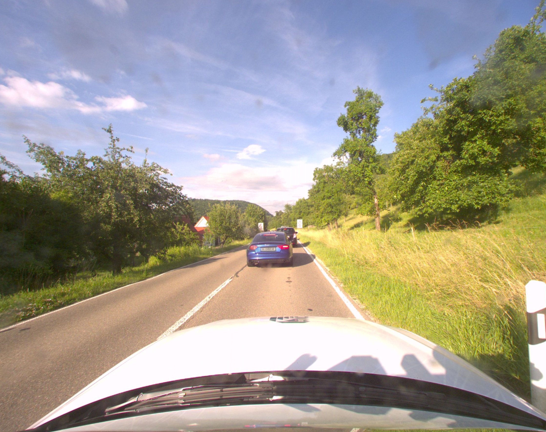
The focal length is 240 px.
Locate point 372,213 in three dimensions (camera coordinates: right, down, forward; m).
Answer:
(6.71, -0.16, 15.53)

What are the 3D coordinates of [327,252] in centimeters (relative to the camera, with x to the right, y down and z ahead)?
(281, 184, 1199)

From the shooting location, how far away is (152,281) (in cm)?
754

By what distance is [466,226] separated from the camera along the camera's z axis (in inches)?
434

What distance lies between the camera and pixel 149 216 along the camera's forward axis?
1516 centimetres

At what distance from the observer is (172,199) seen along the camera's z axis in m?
15.3

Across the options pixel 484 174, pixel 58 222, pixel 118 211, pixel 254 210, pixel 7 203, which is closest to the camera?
pixel 7 203

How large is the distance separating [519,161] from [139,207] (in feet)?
61.5

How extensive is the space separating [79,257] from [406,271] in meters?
12.7

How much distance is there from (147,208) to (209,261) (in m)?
6.10

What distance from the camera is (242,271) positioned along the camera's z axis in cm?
847

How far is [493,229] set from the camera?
8.99m

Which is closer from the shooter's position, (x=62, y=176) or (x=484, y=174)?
(x=484, y=174)

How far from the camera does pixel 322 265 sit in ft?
31.2

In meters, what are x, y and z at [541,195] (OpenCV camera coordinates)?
(12.06, -0.91, 10.05)

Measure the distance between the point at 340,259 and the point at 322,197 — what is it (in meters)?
20.1

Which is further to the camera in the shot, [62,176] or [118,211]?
[118,211]

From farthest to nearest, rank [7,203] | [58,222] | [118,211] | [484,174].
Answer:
[118,211], [58,222], [484,174], [7,203]

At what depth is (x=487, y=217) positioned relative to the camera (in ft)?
36.0

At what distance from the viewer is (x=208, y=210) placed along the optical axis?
34.1 meters

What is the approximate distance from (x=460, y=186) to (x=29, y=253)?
49.8ft

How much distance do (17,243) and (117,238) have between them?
6.74 meters

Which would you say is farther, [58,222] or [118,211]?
[118,211]
